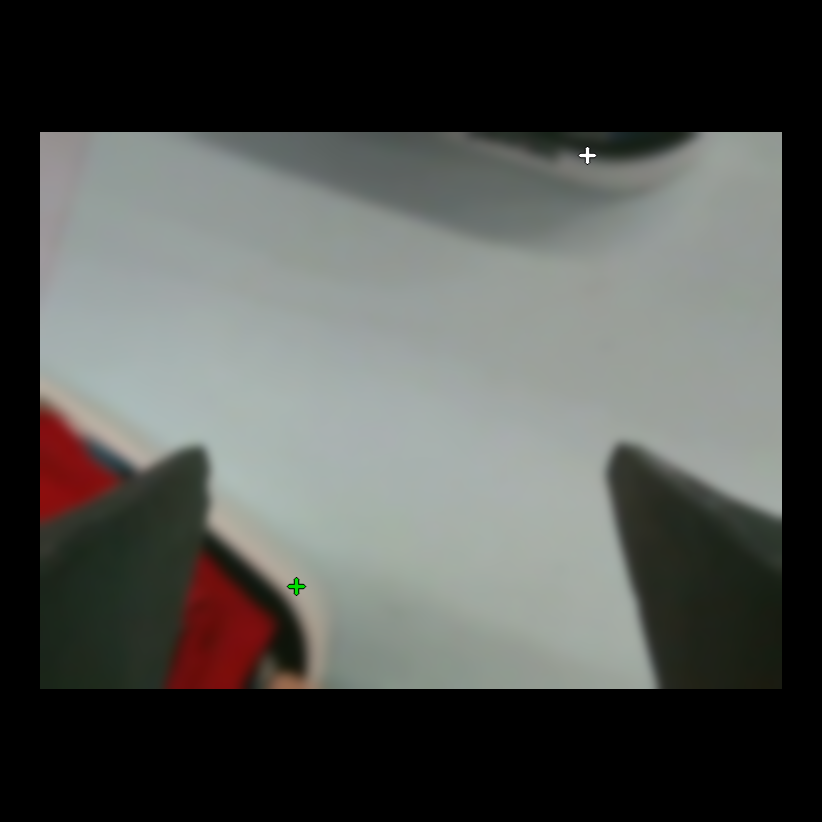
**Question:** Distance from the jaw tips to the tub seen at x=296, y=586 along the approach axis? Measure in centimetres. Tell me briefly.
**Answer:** It's 9.7 cm.

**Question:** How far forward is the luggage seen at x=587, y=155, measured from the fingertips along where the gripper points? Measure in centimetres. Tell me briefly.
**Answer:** Approximately 22.7 cm.

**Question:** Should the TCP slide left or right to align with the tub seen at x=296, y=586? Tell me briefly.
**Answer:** The answer is left.

